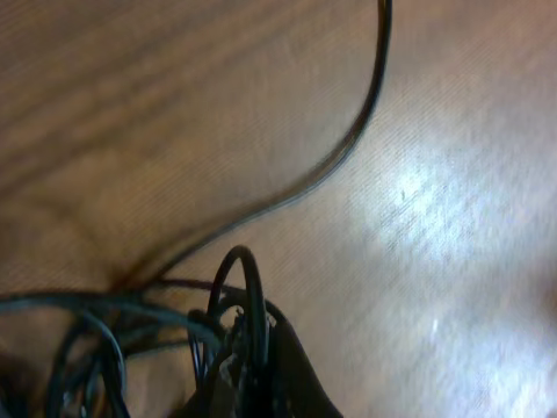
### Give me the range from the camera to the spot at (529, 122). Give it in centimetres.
Depth: 24.1 centimetres.

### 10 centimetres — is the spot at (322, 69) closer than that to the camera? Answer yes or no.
No.

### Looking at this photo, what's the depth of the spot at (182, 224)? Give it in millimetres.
About 158 millimetres from the camera.

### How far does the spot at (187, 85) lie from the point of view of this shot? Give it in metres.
Approximately 0.159 metres.

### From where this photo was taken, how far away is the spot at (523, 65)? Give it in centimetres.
The depth is 23.9 centimetres.

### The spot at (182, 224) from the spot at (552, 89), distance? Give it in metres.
0.254 metres

